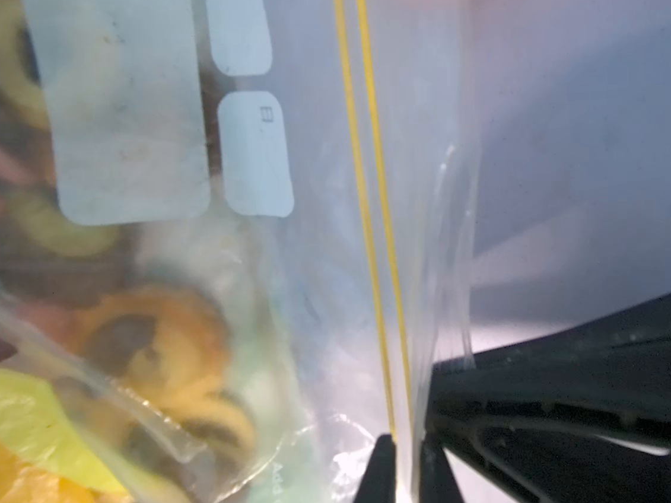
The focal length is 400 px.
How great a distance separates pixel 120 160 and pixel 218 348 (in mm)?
61

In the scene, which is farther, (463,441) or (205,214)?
(205,214)

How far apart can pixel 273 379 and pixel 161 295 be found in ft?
0.144

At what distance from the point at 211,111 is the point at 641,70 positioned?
123 millimetres

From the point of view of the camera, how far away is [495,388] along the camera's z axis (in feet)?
0.266

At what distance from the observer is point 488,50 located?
103 mm

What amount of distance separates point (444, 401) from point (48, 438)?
4.49 inches

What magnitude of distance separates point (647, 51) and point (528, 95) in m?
0.036

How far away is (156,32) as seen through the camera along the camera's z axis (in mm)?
105

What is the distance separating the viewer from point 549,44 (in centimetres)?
10.1

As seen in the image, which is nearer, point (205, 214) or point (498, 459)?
point (498, 459)

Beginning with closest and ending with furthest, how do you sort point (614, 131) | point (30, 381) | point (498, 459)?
point (498, 459) < point (614, 131) < point (30, 381)

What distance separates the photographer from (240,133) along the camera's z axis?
11.7cm

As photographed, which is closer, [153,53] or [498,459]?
[498,459]

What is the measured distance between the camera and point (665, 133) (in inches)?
4.11

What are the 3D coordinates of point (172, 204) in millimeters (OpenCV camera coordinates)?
(-44, -13, 120)

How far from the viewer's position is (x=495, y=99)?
0.107 metres

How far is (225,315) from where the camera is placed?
0.445 feet

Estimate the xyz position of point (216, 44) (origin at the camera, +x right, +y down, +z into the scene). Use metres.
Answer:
(-0.030, -0.051, 0.109)

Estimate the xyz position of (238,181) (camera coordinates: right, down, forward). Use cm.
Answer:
(-2.7, -1.9, 12.1)

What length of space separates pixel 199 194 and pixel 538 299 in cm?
10.9

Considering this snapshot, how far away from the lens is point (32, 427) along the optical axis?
0.427 ft

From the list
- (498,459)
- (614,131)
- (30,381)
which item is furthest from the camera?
(30,381)
